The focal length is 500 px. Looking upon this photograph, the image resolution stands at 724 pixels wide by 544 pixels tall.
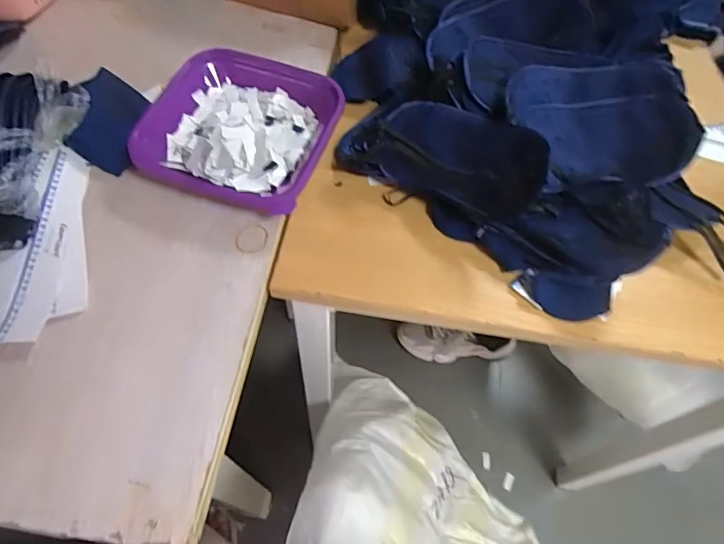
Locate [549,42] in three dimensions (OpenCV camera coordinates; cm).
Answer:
(20.2, -24.7, 53.9)

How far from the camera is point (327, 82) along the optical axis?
0.549 metres

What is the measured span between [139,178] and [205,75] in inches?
5.54

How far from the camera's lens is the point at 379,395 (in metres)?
0.828

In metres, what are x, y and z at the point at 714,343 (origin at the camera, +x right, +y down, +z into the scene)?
(0.323, 0.066, 0.459)

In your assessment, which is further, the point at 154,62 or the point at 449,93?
the point at 154,62

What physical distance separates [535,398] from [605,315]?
0.887 m

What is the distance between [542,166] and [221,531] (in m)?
0.945

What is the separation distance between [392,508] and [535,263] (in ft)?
1.012

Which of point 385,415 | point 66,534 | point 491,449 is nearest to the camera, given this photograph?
point 66,534

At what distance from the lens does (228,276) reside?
462 millimetres

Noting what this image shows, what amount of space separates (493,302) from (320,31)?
424 mm

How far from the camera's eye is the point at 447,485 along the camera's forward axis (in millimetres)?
699

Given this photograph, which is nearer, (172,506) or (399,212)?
(172,506)

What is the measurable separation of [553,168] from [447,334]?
75.6 cm

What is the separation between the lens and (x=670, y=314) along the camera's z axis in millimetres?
475

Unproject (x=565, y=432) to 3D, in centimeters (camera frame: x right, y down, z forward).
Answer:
(48.9, 38.6, 120.2)

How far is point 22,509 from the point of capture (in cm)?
36.5

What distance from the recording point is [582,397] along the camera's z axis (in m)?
1.229

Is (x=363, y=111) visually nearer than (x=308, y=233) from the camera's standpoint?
No

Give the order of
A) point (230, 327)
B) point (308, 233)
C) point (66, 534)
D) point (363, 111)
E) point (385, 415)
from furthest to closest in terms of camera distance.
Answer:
point (385, 415) > point (363, 111) > point (308, 233) > point (230, 327) > point (66, 534)

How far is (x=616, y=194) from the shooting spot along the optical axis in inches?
19.33

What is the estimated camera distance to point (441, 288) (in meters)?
0.475
